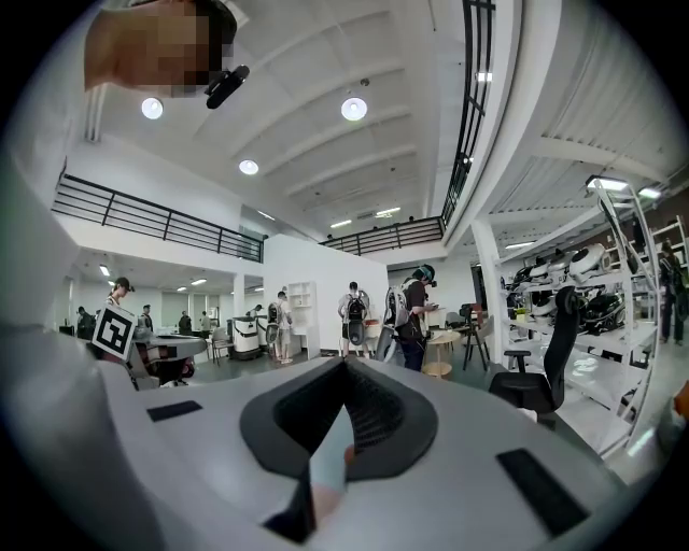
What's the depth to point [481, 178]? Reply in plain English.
The camera sees point [481, 178] at a depth of 5.1 feet.

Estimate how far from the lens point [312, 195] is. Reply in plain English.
The depth at point [312, 195] is 22.0 feet.

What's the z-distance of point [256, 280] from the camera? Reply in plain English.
In this image, the depth of point [256, 280] is roughly 18.3 feet.

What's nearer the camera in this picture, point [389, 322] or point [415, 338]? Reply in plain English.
Between point [389, 322] and point [415, 338], the one closer to the camera is point [415, 338].

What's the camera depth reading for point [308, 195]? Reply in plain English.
By my estimate, point [308, 195] is 21.9 feet from the camera.

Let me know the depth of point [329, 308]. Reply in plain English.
The camera sees point [329, 308] at a depth of 13.1 feet.

